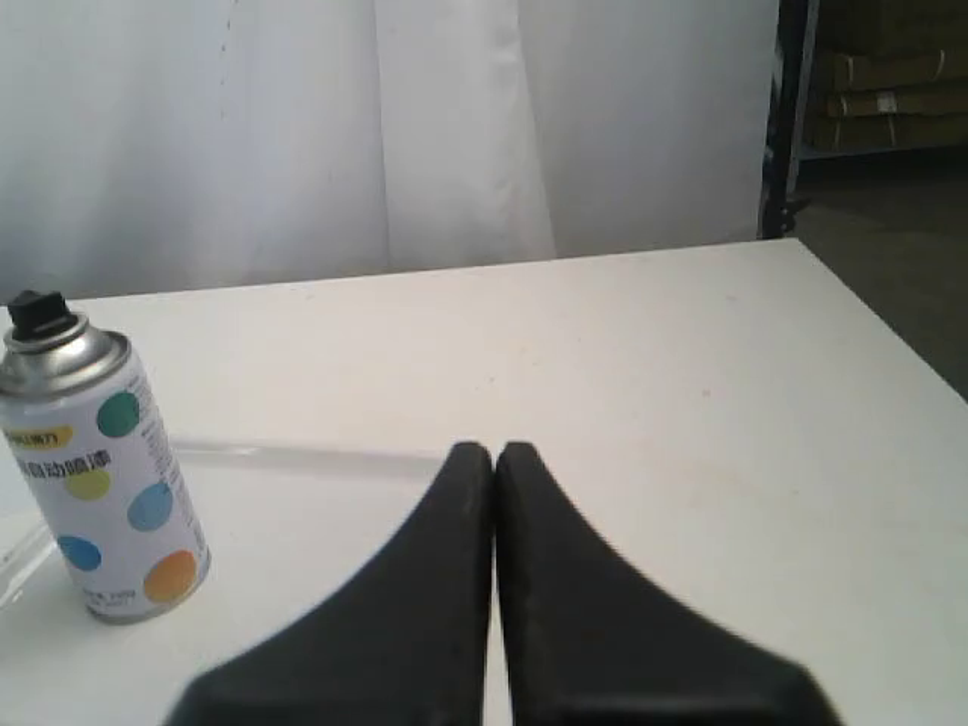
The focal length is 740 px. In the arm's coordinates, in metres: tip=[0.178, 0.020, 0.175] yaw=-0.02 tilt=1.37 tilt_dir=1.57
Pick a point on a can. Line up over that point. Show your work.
Can: at (82, 427)
Spot straight below the gripper: below the image
Gap right in the image ~ -0.172 m
Gap up in the image ~ 0.161 m
Image right, in the arm's axes = (cos(yaw), sin(yaw)) = (cos(-0.02), sin(-0.02)) = (1.000, -0.020)
Image up, in the arm's axes = (-sin(yaw), cos(yaw)) = (0.020, 1.000)
Move = gap right * image right + gap up * image up = -0.172 * (1.000, -0.020) + 0.161 * (0.020, 1.000) = (-0.169, 0.164) m
Target = tip + move = (0.178, 0.020) + (-0.169, 0.164) = (0.009, 0.184) m
Length of the move = sqrt((-0.169)**2 + 0.164**2) = 0.235 m
Lined up already (within 0.02 m)? 0.235 >= 0.02, so no
